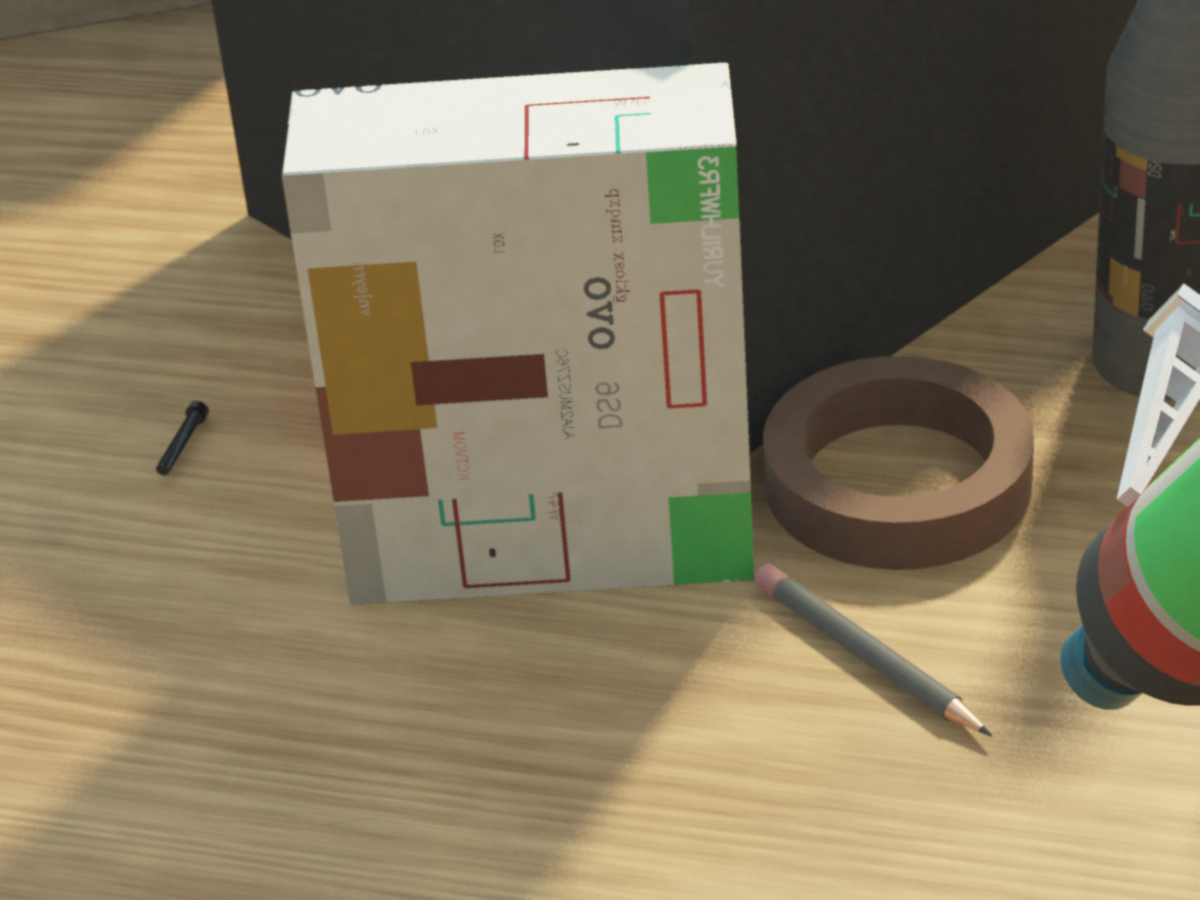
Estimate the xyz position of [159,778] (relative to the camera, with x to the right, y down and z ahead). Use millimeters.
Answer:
(-161, 120, 1044)

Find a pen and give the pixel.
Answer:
(867, 647)

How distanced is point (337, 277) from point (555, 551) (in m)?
0.149

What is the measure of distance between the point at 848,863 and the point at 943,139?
13.16 inches

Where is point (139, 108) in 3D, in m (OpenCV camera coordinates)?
(-0.228, -0.169, 1.419)

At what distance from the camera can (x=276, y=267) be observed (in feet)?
4.267

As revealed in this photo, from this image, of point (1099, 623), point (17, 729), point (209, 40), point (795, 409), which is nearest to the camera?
point (1099, 623)

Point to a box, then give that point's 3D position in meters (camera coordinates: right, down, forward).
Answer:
(526, 330), at (-0.026, -0.043, 1.033)

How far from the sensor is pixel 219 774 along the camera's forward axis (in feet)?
3.425

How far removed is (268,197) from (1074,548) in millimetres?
421

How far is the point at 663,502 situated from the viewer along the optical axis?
108.3 cm

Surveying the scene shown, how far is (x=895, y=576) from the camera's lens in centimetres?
110.6

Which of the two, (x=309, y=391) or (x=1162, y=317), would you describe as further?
(x=309, y=391)

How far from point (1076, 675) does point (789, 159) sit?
266 millimetres

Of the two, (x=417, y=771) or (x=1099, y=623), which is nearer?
(x=1099, y=623)

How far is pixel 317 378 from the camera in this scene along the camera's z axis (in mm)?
1045

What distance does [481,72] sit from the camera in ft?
3.742

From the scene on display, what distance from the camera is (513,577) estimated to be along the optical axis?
1.105 meters

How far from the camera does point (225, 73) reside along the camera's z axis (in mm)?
1288
